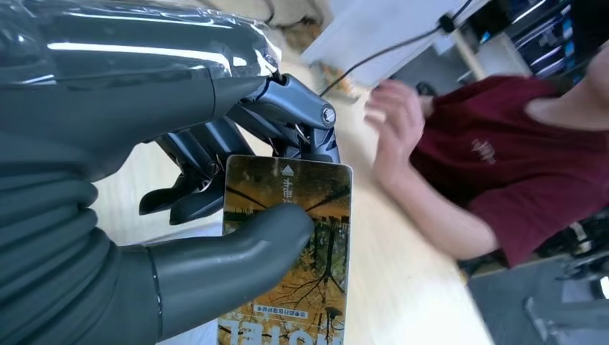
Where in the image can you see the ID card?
[330, 244]

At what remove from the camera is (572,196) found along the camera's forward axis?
502mm
